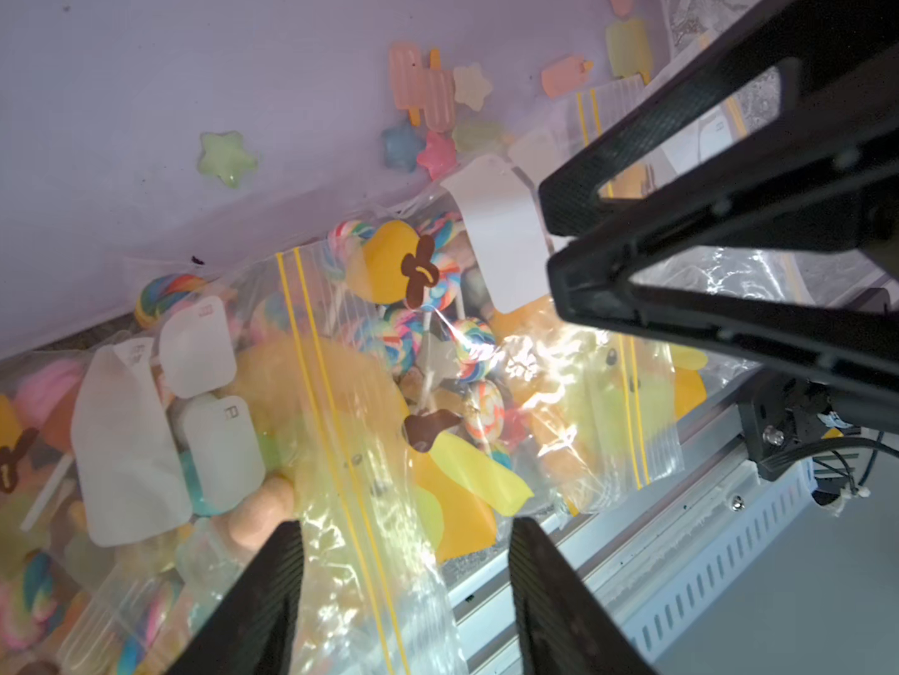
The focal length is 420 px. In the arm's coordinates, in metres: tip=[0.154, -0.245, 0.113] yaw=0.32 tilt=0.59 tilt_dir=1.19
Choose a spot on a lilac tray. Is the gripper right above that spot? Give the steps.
Lilac tray: at (31, 66)
Going straight down, the gripper lands at: (353, 461)
Error right in the picture: about -0.098 m
Error up in the picture: about 0.125 m
Picture right, in the arm's axes = (cos(yaw), sin(yaw)) = (cos(0.32), sin(0.32)) = (0.949, 0.315)
Picture up, in the arm's axes = (-sin(yaw), cos(yaw)) = (-0.315, 0.949)
Move = error right * picture right + error up * picture up = -0.098 * (0.949, 0.315) + 0.125 * (-0.315, 0.949) = (-0.132, 0.088) m
Goal = tip + move = (0.154, -0.245) + (-0.132, 0.088) = (0.022, -0.157) m
Length of the move = sqrt((-0.132)^2 + 0.088^2) = 0.159 m
Lined up (within 0.02 m)? 0.159 >= 0.02, so no
